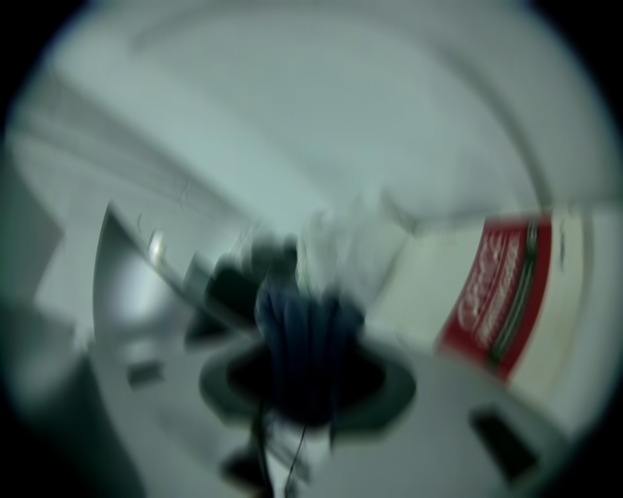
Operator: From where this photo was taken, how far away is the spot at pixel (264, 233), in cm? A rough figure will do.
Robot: Approximately 323 cm.
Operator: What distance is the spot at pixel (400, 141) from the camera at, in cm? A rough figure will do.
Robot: Approximately 12 cm.
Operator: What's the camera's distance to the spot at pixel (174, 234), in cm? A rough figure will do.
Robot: Approximately 230 cm.
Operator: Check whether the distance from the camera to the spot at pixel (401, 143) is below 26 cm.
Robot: Yes.
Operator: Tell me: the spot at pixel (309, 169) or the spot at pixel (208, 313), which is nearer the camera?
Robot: The spot at pixel (208, 313).
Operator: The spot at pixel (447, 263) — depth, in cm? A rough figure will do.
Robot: Approximately 13 cm.
